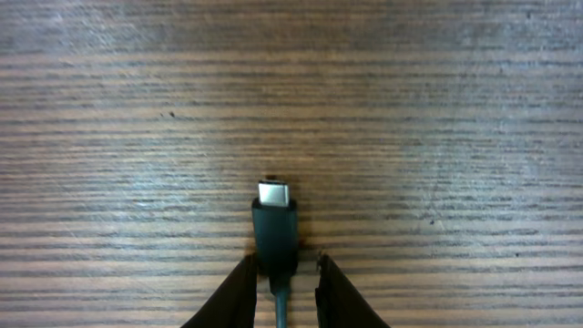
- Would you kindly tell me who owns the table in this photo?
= I'm sorry, but the photo can't show who owns the table.
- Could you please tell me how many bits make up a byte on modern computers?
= A byte is made up of eight bits.
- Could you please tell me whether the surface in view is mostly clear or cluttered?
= The surface is mostly clear.
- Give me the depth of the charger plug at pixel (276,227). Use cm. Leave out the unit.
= 8.3
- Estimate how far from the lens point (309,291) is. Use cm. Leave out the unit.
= 10.1
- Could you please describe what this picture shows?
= The picture shows a black cable with a silvery metal tip on a brown wood-grain surface, with dark gripper fingers at the bottom edge.
